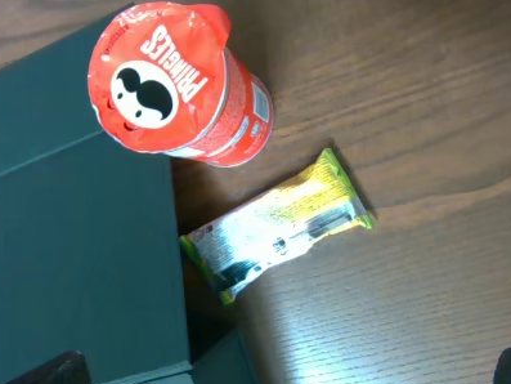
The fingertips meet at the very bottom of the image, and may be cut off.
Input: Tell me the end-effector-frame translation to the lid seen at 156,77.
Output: Left 6.2 centimeters; up 5.4 centimeters; forward 13.7 centimeters.
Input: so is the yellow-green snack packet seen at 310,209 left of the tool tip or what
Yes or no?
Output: No.
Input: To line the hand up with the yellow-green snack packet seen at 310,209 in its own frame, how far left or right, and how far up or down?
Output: Right 1.4 centimeters; down 2.6 centimeters.
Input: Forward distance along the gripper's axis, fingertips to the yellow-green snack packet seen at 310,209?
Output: Approximately 16.9 centimeters.
